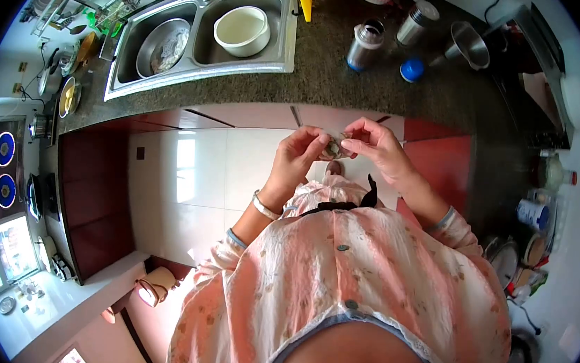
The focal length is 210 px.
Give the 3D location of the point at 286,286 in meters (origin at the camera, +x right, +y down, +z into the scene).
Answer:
(-0.003, 0.108, 0.203)

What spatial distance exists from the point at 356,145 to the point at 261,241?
20.0cm

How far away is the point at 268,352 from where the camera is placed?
0.139m

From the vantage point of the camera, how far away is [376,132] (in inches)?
12.58

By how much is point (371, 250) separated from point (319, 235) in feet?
0.296

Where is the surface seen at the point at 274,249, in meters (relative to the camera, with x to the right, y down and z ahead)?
(-0.019, 0.084, 0.259)

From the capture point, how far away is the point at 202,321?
17.7 cm

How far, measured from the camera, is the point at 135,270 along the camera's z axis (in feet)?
4.603

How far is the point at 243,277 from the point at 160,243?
1776 millimetres

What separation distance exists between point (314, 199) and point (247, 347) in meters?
0.344

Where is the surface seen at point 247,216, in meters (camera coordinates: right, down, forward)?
(-0.070, 0.057, 0.343)

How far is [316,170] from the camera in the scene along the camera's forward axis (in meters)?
1.363

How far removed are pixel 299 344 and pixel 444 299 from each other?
0.498 feet

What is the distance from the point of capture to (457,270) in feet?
0.583

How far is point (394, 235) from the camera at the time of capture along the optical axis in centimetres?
24.8

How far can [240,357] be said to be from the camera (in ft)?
0.441

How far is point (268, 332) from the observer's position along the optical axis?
15.7 cm
